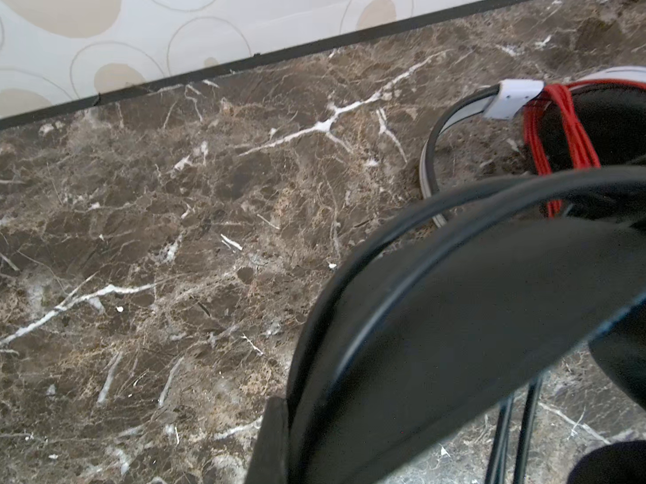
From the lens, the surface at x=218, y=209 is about 12 in away.
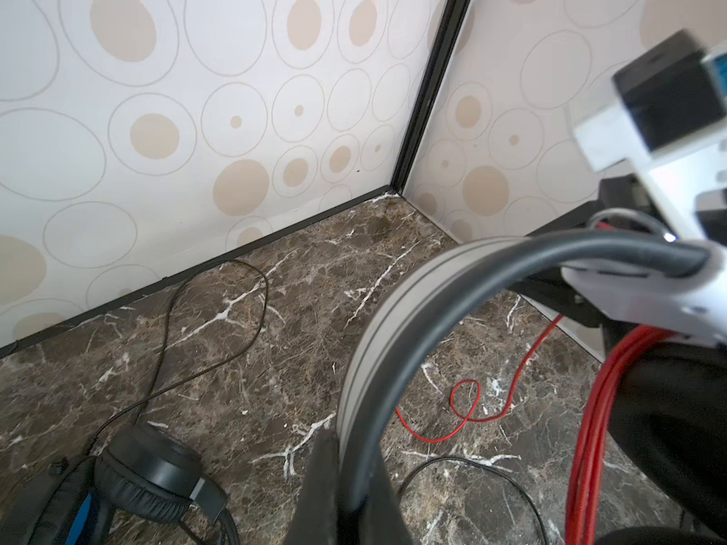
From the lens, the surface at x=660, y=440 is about 5 in away.
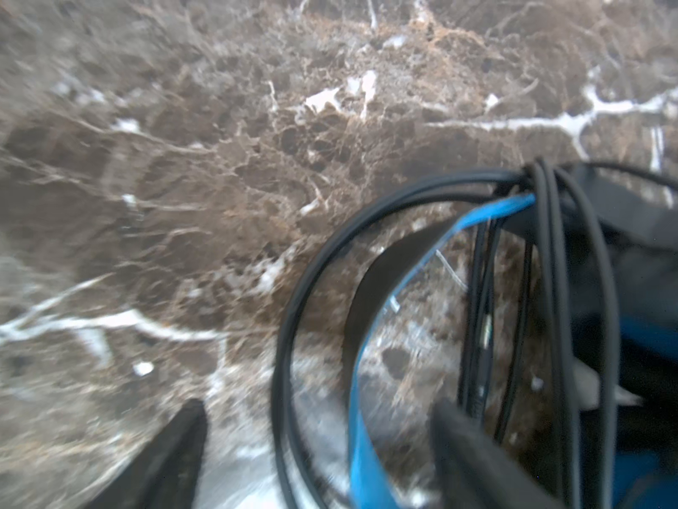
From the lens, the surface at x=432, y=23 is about 7 in away.
